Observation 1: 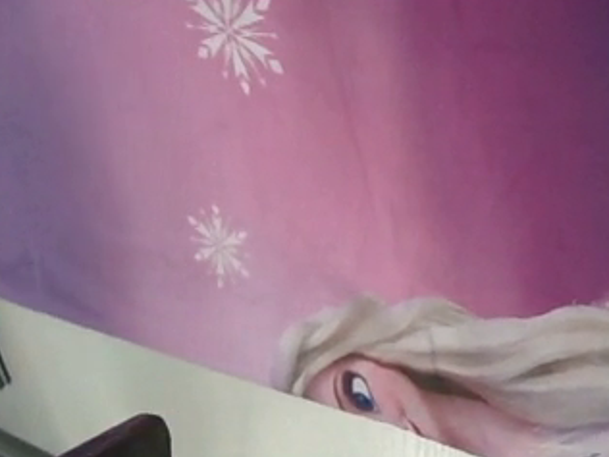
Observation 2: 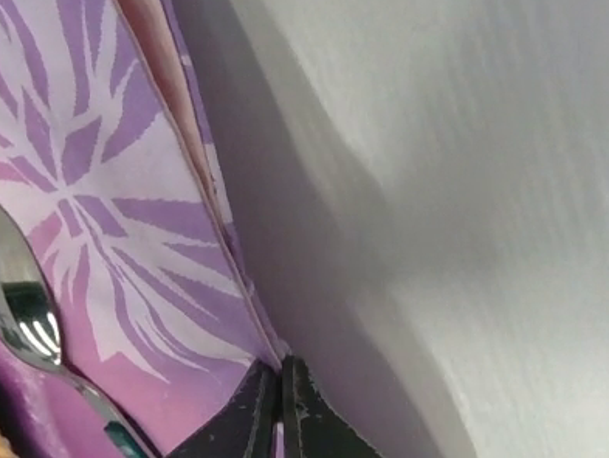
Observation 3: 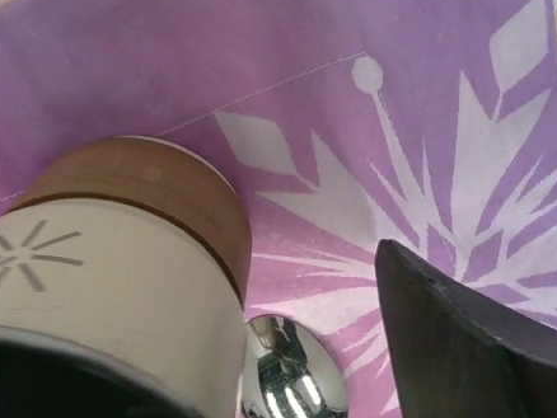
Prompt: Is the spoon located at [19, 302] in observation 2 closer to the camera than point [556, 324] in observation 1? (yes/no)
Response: yes

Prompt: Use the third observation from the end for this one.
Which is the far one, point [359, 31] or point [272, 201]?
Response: point [272, 201]

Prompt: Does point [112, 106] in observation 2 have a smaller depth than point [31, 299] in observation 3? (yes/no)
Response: no

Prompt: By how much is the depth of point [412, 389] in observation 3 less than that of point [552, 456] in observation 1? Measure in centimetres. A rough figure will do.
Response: 14 cm

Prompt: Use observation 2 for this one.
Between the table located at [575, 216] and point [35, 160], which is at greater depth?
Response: point [35, 160]

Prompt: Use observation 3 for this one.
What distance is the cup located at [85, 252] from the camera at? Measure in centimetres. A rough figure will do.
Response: approximately 10 cm

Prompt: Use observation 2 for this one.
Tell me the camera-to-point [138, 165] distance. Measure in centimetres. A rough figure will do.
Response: approximately 14 cm

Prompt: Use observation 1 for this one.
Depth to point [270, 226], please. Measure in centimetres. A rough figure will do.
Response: approximately 30 cm

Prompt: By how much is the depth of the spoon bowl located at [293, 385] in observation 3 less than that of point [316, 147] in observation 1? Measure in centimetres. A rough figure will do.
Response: 7 cm

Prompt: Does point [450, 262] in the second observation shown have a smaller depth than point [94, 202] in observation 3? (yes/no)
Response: no

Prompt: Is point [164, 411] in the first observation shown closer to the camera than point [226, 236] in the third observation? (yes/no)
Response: no

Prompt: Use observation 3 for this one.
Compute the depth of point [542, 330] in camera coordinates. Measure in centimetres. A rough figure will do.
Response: approximately 8 cm

